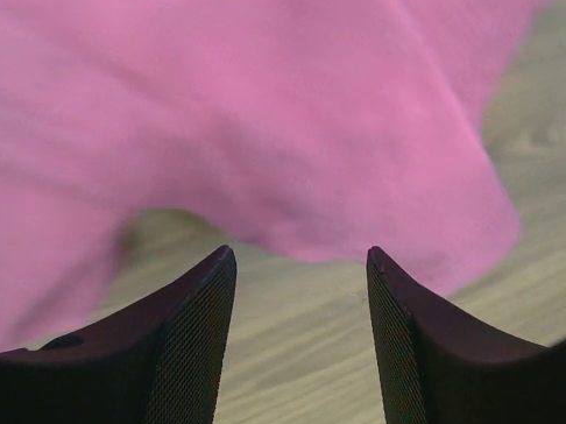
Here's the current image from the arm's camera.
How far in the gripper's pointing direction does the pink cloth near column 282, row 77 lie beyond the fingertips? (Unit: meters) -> 0.068
